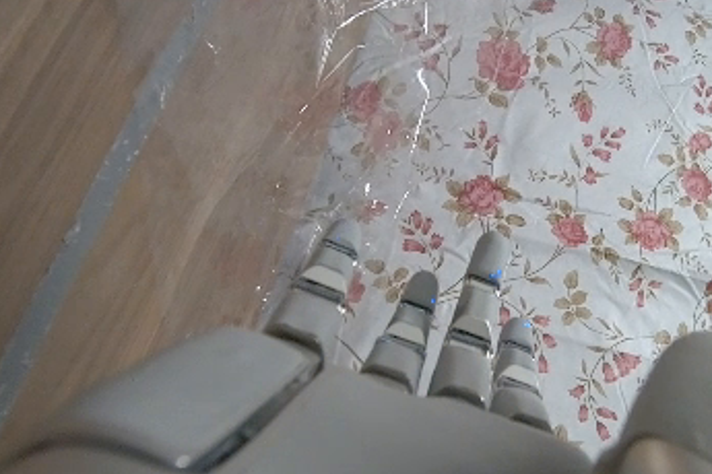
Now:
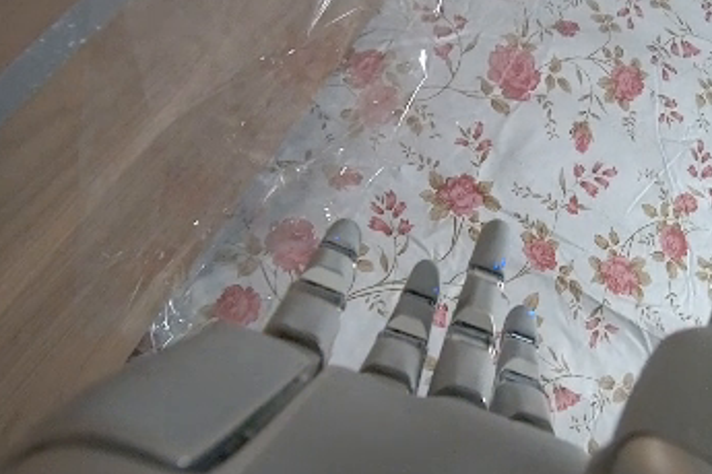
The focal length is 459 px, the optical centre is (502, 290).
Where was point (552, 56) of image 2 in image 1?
[536, 37]
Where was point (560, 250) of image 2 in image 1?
[588, 222]
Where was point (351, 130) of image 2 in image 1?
[365, 164]
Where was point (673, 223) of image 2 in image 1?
[692, 165]
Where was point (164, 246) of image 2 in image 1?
[231, 318]
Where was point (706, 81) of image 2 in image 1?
[693, 15]
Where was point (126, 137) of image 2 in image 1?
[185, 228]
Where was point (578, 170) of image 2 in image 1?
[587, 139]
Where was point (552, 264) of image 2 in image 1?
[583, 238]
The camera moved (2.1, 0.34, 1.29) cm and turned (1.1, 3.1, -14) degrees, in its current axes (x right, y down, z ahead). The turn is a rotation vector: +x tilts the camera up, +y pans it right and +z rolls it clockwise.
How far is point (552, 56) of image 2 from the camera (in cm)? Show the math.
Match in image 1: (536, 37)
Lens distortion: small, but non-square pixels can throw off triangulation
Estimated depth ≈ 68.9 cm
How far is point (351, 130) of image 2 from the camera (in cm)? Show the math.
Match in image 1: (365, 164)
Lens distortion: small, but non-square pixels can throw off triangulation
Estimated depth ≈ 59.2 cm
